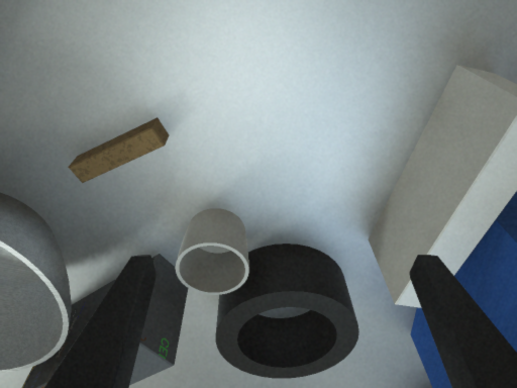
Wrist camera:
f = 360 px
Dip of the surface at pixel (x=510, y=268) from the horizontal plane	90°
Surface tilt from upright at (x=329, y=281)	0°
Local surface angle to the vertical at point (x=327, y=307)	90°
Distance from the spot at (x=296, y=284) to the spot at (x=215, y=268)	63 millimetres
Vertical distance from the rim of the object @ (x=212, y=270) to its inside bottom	38 millimetres
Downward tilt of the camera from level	56°
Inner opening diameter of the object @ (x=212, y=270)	44 millimetres
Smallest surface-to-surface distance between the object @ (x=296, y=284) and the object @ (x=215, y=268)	7 millimetres
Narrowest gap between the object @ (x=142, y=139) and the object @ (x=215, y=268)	60 millimetres
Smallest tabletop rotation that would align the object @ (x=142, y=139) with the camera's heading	67°
